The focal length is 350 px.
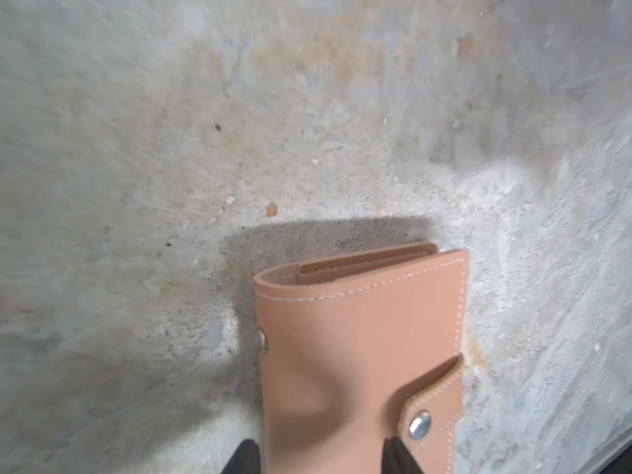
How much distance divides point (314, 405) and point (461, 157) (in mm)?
99

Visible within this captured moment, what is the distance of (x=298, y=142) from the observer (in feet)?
0.335

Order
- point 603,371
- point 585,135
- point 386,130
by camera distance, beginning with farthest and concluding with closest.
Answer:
point 603,371 > point 585,135 > point 386,130

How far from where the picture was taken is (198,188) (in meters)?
0.091

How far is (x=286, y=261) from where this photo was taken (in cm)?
10.7

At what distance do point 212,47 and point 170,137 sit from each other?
0.023m

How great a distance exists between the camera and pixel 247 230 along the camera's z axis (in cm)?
9.9

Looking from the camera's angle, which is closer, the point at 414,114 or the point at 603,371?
the point at 414,114

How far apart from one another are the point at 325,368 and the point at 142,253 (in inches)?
2.14

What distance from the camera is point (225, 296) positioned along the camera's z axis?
100mm

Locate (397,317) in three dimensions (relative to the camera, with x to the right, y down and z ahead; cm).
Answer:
(2.4, 2.2, 10.1)

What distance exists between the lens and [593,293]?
20.8 cm

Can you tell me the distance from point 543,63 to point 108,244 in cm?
17.0

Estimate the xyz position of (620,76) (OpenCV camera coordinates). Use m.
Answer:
(0.151, -0.074, 0.175)

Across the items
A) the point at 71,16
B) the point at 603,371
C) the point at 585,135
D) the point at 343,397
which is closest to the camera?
the point at 71,16

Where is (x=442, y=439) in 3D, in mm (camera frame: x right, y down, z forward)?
(47, 70, 125)

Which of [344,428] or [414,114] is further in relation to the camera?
[414,114]

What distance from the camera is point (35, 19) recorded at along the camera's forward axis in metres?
0.072

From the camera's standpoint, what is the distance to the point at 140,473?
0.318ft

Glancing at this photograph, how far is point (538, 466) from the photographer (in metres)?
0.222

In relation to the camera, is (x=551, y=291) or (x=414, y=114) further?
(x=551, y=291)

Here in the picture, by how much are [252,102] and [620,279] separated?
25.6 cm

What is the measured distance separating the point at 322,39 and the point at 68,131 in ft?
0.218
